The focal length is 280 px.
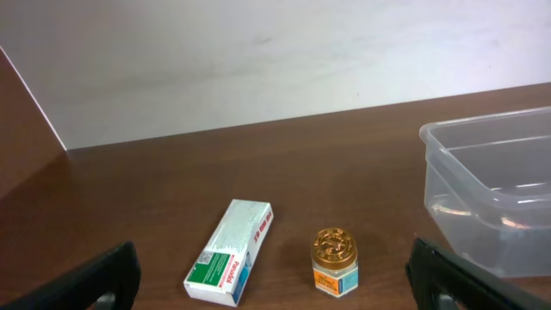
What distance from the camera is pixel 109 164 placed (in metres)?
0.565

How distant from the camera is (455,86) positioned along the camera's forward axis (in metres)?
0.583

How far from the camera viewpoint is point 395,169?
1.321ft

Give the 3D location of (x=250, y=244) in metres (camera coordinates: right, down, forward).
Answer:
(-0.027, 0.093, 0.291)

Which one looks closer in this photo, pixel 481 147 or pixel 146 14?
pixel 481 147

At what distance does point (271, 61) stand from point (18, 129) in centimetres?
54.3

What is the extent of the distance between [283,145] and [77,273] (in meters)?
0.453

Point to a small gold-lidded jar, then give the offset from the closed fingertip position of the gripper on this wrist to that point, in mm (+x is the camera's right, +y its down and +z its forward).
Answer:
[335, 257], offset (49, 51, 136)

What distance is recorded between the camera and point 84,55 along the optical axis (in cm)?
56.8

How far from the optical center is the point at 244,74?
1.907ft

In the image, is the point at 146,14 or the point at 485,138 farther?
the point at 146,14

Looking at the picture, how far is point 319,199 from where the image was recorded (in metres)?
0.373

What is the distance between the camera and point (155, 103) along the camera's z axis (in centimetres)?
61.5

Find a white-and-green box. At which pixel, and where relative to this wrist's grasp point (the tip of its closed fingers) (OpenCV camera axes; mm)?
(230, 263), offset (-43, 68, 168)

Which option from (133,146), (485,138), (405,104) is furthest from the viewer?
(133,146)

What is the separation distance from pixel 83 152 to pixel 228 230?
0.529 metres

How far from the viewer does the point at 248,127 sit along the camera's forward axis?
617 millimetres

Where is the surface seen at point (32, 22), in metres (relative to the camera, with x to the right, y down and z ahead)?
(-0.478, -0.260, 0.541)

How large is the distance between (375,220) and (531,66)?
53.0 cm
